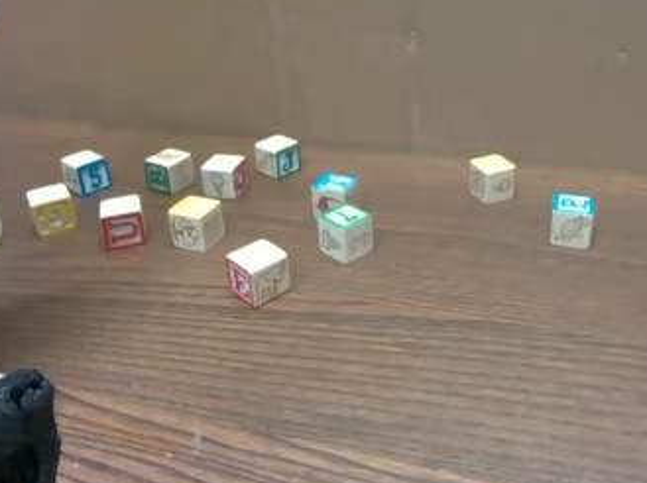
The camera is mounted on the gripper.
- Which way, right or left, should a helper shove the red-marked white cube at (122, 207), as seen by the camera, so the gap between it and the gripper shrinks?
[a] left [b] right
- b
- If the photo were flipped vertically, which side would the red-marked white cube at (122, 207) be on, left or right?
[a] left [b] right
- a
